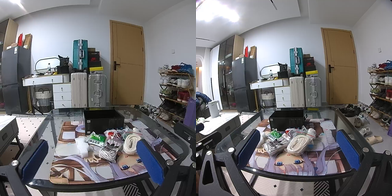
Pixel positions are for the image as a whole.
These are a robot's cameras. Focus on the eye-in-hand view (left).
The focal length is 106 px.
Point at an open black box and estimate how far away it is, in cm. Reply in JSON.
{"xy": [103, 120], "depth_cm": 42.7}
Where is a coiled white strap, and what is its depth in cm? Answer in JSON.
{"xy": [130, 142], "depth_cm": 33.1}
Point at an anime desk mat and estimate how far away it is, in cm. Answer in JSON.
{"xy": [76, 172], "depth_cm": 24.6}
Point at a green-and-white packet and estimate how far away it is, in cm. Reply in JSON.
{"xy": [96, 138], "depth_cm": 39.1}
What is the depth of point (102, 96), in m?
1.92
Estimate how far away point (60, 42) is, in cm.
195.2
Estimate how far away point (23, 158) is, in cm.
6.9
